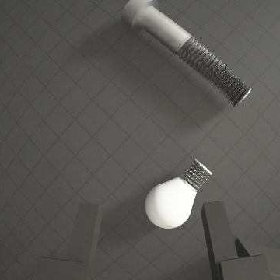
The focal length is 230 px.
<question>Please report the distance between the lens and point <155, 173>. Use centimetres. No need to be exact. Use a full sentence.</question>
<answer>Point <155, 173> has a depth from the camera of 18 centimetres.</answer>
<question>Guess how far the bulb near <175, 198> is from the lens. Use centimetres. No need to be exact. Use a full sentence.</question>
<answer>The camera is separated from the bulb near <175, 198> by 15 centimetres.</answer>
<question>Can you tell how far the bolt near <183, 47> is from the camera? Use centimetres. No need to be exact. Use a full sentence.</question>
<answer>The bolt near <183, 47> appears at a camera distance of 16 centimetres.</answer>
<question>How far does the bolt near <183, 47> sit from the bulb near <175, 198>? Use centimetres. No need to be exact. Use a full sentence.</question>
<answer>Measured point to point, the bulb near <175, 198> and the bolt near <183, 47> are 10 centimetres apart.</answer>
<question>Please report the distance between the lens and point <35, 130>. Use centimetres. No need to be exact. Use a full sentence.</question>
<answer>The range from the camera to point <35, 130> is 19 centimetres.</answer>
